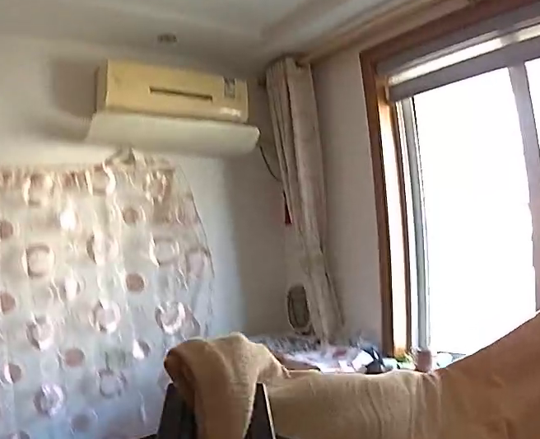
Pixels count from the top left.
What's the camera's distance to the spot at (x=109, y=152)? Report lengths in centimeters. approximately 234 centimeters
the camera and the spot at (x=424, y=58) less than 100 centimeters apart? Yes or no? no
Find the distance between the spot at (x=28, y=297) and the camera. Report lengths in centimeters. approximately 200 centimeters
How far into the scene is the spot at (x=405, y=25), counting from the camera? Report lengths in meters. approximately 2.24 meters
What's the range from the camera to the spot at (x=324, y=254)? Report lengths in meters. approximately 2.56 meters
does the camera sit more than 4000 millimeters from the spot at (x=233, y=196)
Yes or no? no
